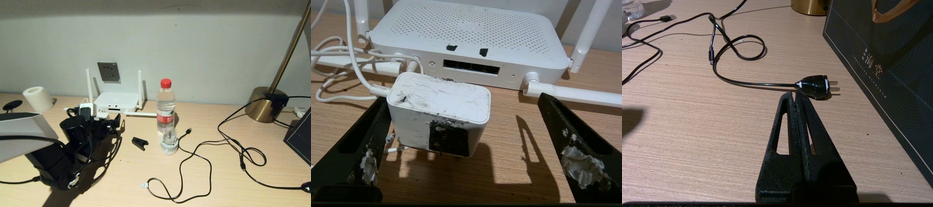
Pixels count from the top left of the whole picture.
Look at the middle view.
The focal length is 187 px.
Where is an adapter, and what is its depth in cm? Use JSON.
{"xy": [440, 112], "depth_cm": 8.8}
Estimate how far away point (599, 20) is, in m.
0.169
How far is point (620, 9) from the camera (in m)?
0.254
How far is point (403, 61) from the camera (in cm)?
17.8
